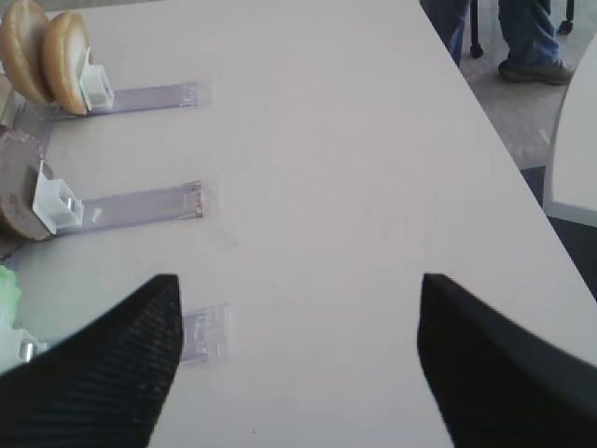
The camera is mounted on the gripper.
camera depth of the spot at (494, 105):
1.73 metres
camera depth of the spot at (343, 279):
0.36 metres
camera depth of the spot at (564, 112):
0.56 metres
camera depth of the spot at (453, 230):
0.38 metres
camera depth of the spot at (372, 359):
0.32 metres
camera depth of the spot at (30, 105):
0.48 metres
